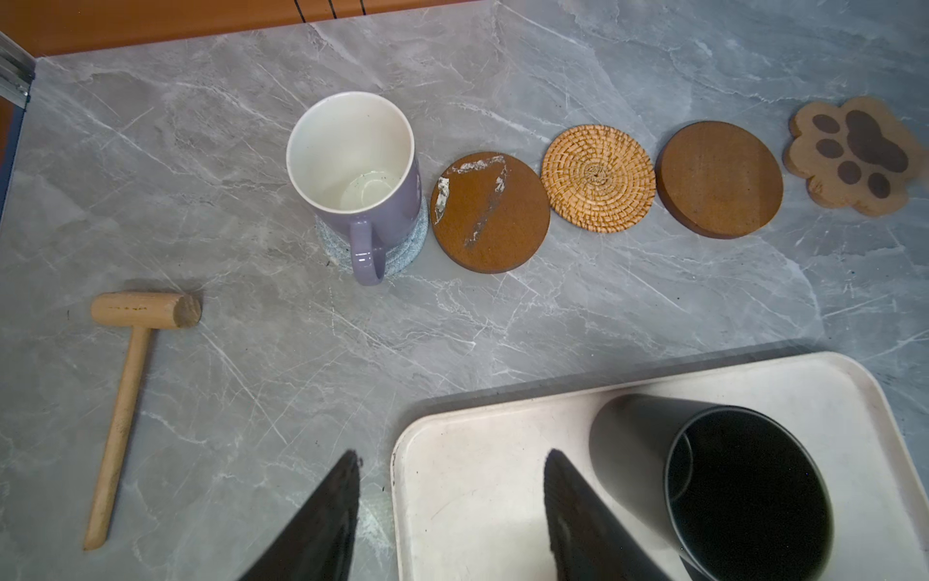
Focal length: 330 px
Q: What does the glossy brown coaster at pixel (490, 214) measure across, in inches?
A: 4.3 inches.
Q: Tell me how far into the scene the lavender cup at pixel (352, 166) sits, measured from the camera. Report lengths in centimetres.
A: 28.6 centimetres.
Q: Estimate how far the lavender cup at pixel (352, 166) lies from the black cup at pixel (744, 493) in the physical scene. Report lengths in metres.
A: 0.359 metres.
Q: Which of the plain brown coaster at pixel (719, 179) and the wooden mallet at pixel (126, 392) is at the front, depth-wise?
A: The wooden mallet.
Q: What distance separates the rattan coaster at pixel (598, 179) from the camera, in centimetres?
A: 30.8 centimetres.
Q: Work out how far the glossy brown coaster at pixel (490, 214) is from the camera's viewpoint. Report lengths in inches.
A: 11.6 inches.
